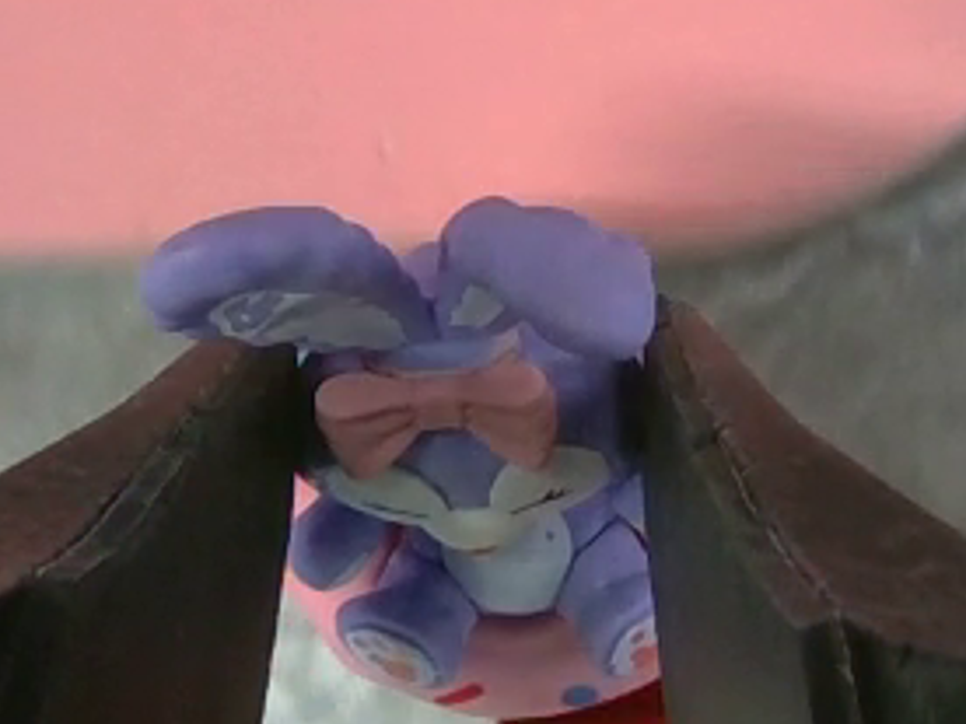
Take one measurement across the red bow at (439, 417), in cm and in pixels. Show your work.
True size ≈ 2.2 cm
Edges: (320, 425), (554, 410)
Size in pixels = √((554 - 320)² + (425 - 410)²) = 234 px
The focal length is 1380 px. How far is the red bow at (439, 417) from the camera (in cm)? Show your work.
Distance from the camera = focal length × true size / size in pixels = 1380 × 2.2 / 234 = 13.0 cm
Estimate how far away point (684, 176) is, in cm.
20.6
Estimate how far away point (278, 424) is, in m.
0.129
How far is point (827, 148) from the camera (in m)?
0.205
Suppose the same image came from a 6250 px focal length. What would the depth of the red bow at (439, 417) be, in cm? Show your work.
Distance from the camera = focal length × true size / size in pixels = 6250 × 2.2 / 234 = 58.8 cm
